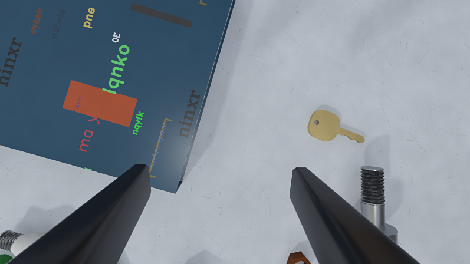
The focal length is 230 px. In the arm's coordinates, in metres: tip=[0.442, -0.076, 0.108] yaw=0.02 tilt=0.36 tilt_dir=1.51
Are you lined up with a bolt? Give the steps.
Bolt: at (375, 200)
Spot straight below the gripper: (218, 157)
Gap right in the picture: about 0.114 m
Gap up in the picture: about -0.026 m
Picture right, in the arm's axes = (cos(yaw), sin(yaw)) = (cos(0.02), sin(0.02)) = (1.000, 0.020)
Picture up, in the arm's axes = (-sin(yaw), cos(yaw)) = (-0.020, 1.000)
Move = gap right * picture right + gap up * picture up = 0.114 * (1.000, 0.020) + (-0.026) * (-0.020, 1.000) = (0.115, -0.024) m
Goal = tip + move = (0.442, -0.076) + (0.115, -0.024) = (0.557, -0.100) m
Distance to move = sqrt(0.115^2 + (-0.024)^2) = 0.117 m
Lined up (within 0.02 m)? 0.117 >= 0.02, so no
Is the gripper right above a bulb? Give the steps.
Bulb: at (16, 241)
Spot straight below the gripper: (218, 157)
Gap right in the picture: about -0.140 m
Gap up in the picture: about -0.058 m
Picture right, in the arm's axes = (cos(yaw), sin(yaw)) = (cos(0.02), sin(0.02)) = (1.000, 0.020)
Picture up, in the arm's axes = (-sin(yaw), cos(yaw)) = (-0.020, 1.000)
Move = gap right * picture right + gap up * picture up = -0.140 * (1.000, 0.020) + (-0.058) * (-0.020, 1.000) = (-0.139, -0.061) m
Goal = tip + move = (0.442, -0.076) + (-0.139, -0.061) = (0.303, -0.137) m
Distance to move = sqrt((-0.139)^2 + (-0.061)^2) = 0.152 m
Lined up (within 0.02 m)? 0.152 >= 0.02, so no
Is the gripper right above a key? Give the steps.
Key: at (329, 127)
Spot straight below the gripper: (218, 157)
Gap right in the picture: about 0.089 m
Gap up in the picture: about 0.026 m
Picture right, in the arm's axes = (cos(yaw), sin(yaw)) = (cos(0.02), sin(0.02)) = (1.000, 0.020)
Picture up, in the arm's axes = (-sin(yaw), cos(yaw)) = (-0.020, 1.000)
Move = gap right * picture right + gap up * picture up = 0.089 * (1.000, 0.020) + 0.026 * (-0.020, 1.000) = (0.088, 0.028) m
Goal = tip + move = (0.442, -0.076) + (0.088, 0.028) = (0.530, -0.048) m
Distance to move = sqrt(0.088^2 + 0.028^2) = 0.092 m
Lined up (within 0.02 m)? 0.092 >= 0.02, so no
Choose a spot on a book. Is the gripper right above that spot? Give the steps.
Book: at (99, 70)
Spot straight below the gripper: (218, 157)
Gap right in the picture: about -0.081 m
Gap up in the picture: about 0.060 m
Picture right, in the arm's axes = (cos(yaw), sin(yaw)) = (cos(0.02), sin(0.02)) = (1.000, 0.020)
Picture up, in the arm's axes = (-sin(yaw), cos(yaw)) = (-0.020, 1.000)
Move = gap right * picture right + gap up * picture up = -0.081 * (1.000, 0.020) + 0.060 * (-0.020, 1.000) = (-0.082, 0.058) m
Goal = tip + move = (0.442, -0.076) + (-0.082, 0.058) = (0.360, -0.018) m
Distance to move = sqrt((-0.082)^2 + 0.058^2) = 0.100 m
Lined up (within 0.02 m)? 0.100 >= 0.02, so no
